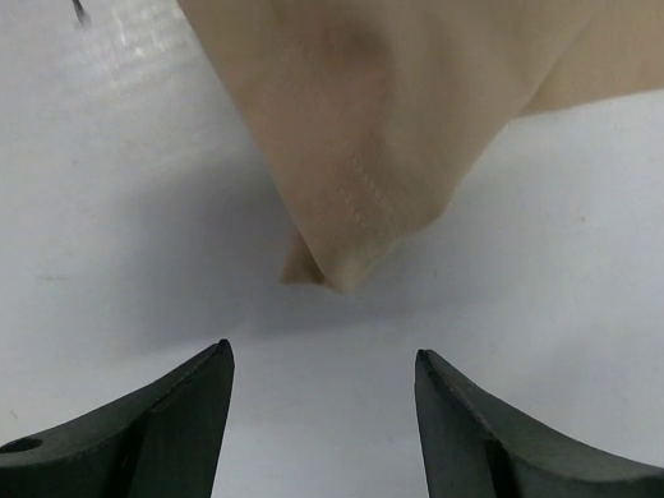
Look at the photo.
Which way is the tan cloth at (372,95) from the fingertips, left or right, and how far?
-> Right by 1.3 cm
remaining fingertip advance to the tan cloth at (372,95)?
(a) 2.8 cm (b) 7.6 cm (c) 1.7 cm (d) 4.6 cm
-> d
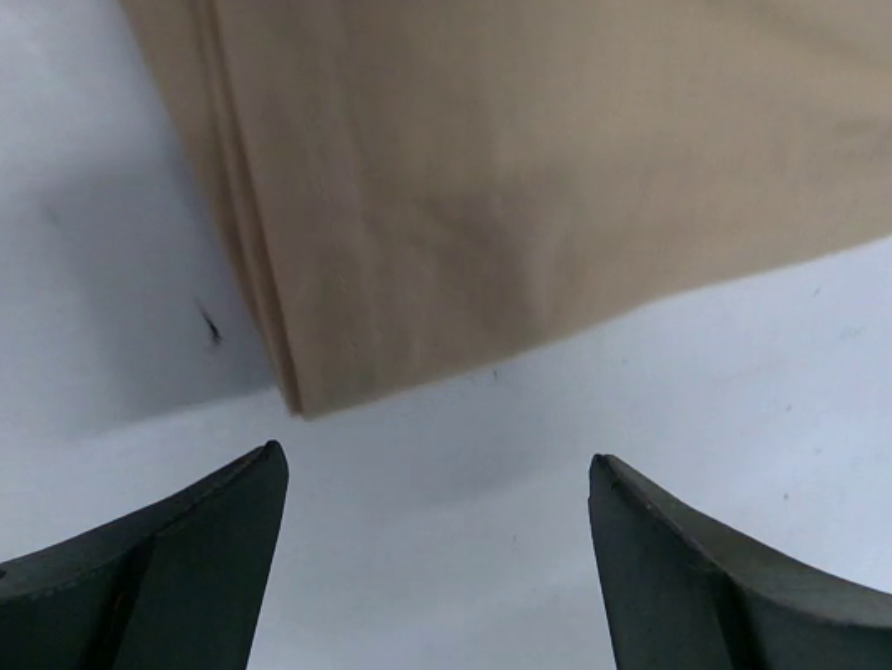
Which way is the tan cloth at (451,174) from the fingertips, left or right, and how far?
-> Right by 0.3 cm
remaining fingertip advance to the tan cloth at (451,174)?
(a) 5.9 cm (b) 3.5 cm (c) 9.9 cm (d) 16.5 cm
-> a
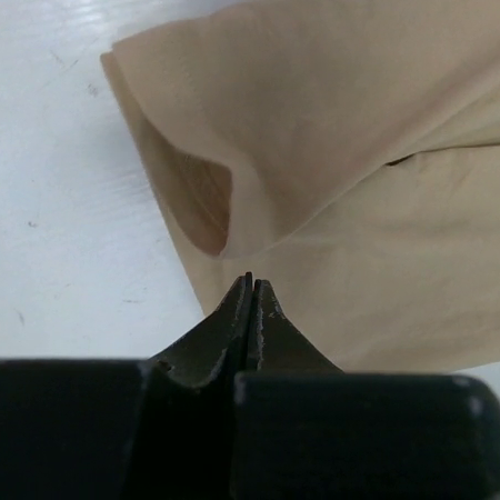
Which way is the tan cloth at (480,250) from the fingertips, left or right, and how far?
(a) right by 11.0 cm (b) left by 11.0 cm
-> a
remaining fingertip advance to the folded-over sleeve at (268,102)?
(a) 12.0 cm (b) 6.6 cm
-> b
